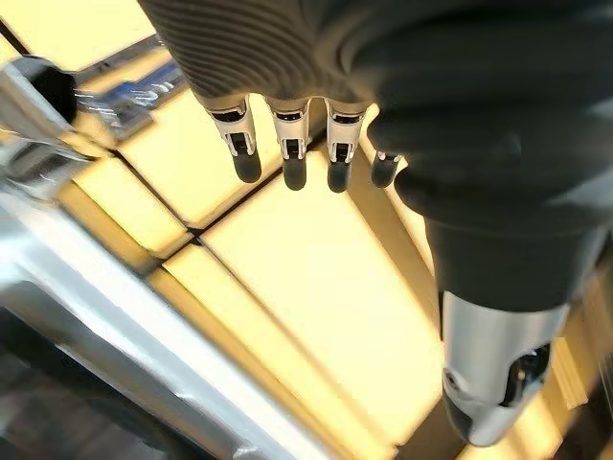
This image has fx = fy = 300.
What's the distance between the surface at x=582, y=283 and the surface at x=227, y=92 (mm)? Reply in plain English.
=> Roughly 101 millimetres in a straight line.
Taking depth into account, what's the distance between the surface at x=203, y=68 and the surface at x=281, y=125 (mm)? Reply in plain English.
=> I'd say 80 millimetres.
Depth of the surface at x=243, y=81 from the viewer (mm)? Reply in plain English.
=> The surface at x=243, y=81 sits about 82 millimetres away.
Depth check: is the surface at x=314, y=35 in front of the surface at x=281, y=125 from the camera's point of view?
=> Yes
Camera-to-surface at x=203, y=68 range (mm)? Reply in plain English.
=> Roughly 81 millimetres.
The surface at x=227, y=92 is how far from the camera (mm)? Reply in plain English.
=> Roughly 88 millimetres from the viewpoint.
